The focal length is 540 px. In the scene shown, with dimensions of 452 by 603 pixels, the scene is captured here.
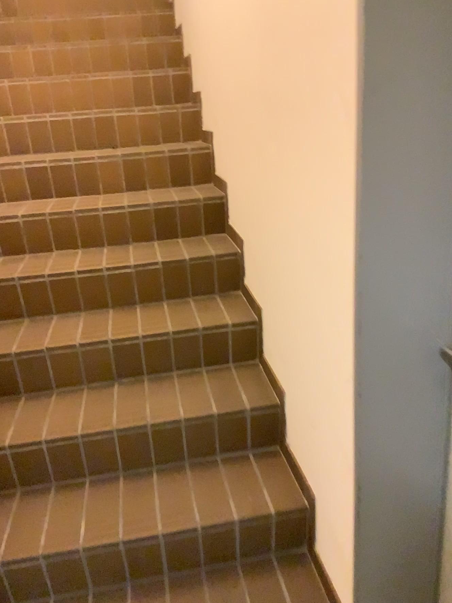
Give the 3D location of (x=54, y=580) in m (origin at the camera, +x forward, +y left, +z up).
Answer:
(1.48, 0.47, -0.76)

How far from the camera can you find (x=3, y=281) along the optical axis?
202cm

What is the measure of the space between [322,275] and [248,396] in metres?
0.73

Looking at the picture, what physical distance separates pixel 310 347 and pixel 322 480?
0.37m

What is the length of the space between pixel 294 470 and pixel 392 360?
747mm

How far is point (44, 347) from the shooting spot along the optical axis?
6.09 ft

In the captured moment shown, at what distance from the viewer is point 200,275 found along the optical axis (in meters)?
2.14

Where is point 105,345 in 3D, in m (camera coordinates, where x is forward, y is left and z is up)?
(1.86, 0.41, -0.15)

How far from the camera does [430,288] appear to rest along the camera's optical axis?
100 cm

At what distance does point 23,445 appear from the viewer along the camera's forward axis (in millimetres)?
1639

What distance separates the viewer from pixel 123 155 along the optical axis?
257 centimetres

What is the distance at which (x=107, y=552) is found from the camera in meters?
1.47

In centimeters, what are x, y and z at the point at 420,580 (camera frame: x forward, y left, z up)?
(120, -42, -61)

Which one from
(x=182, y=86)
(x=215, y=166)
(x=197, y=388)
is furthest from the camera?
(x=182, y=86)

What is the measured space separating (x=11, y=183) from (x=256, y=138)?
1.27 metres

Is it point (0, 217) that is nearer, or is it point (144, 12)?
point (0, 217)

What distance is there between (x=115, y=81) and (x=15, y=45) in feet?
2.10

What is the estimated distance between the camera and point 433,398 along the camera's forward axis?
106 cm

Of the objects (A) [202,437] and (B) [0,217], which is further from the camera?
(B) [0,217]

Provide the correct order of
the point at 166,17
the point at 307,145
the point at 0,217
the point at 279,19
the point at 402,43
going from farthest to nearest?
the point at 166,17
the point at 0,217
the point at 279,19
the point at 307,145
the point at 402,43

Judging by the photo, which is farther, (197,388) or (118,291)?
(118,291)

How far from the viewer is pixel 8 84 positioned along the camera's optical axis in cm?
281

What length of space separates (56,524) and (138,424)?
356mm
